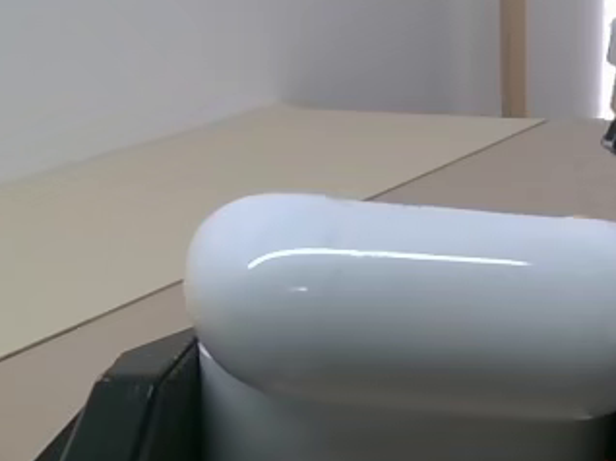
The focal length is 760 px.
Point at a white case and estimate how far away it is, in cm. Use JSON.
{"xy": [432, 380], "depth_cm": 7.6}
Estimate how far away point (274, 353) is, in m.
0.076
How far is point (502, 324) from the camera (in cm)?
7.4
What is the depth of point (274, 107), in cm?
101.0
